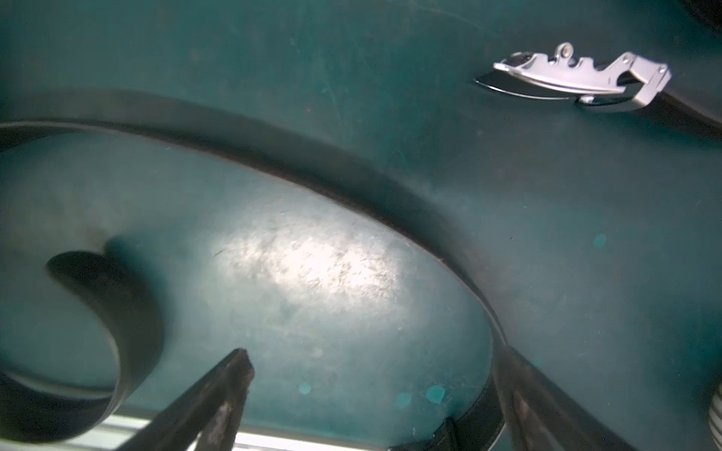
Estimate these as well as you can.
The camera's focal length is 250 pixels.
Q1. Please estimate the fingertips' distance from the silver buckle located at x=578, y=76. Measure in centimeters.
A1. It measures 15.8 cm.

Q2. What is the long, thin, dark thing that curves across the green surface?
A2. It looks like a dark belt.

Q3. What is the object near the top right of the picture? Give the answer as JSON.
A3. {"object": "metal belt buckle"}

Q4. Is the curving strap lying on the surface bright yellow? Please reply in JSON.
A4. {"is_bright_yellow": false, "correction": "The strap is dark, close to black or brown."}

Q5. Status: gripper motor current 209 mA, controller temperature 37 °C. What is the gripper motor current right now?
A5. The gripper motor current is 209 mA.

